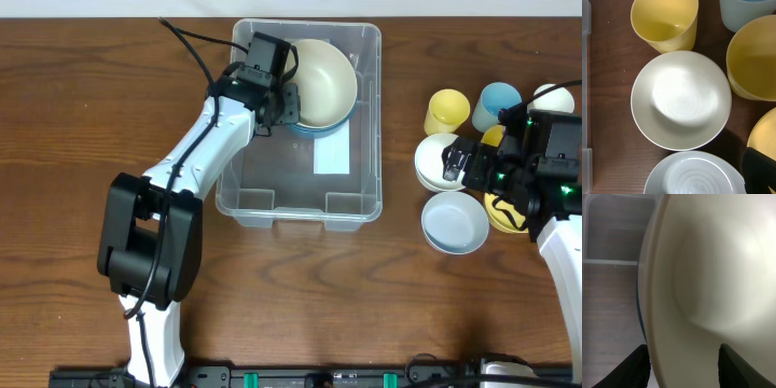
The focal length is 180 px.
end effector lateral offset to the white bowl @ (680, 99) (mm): 35 right
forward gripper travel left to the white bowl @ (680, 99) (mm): 153
